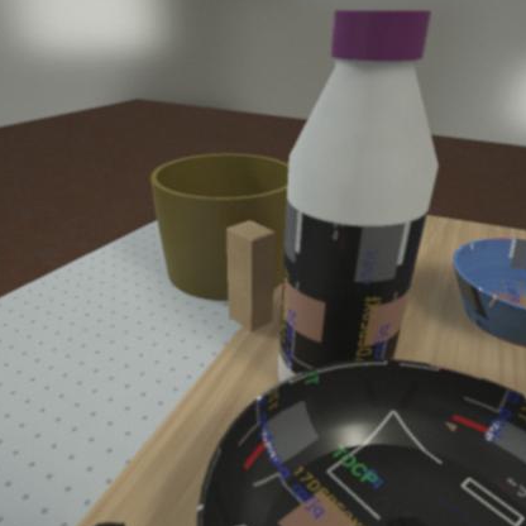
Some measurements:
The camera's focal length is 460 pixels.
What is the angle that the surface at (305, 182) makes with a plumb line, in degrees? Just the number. 0
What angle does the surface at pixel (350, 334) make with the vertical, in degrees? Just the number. 0
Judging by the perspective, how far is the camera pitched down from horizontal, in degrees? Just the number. 28
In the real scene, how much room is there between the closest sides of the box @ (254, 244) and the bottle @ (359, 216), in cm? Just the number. 2.5
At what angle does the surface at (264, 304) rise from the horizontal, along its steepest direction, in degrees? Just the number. 90
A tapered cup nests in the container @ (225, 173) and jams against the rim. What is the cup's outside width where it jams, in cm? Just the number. 8.5
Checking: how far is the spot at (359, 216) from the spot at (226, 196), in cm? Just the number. 19.4
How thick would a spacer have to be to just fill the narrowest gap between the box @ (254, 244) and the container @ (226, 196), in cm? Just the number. 0.6
